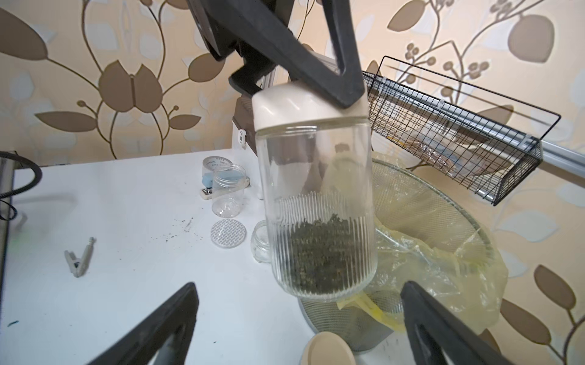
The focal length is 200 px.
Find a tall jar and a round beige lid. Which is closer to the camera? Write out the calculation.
Tall jar: at (305, 130), depth ≈ 10.4 cm
Round beige lid: at (327, 350), depth ≈ 31.9 cm
Comparison: 10.4 < 31.9
Closer to the camera: tall jar
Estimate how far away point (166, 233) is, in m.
0.489
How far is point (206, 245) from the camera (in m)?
0.492
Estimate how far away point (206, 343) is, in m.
0.343
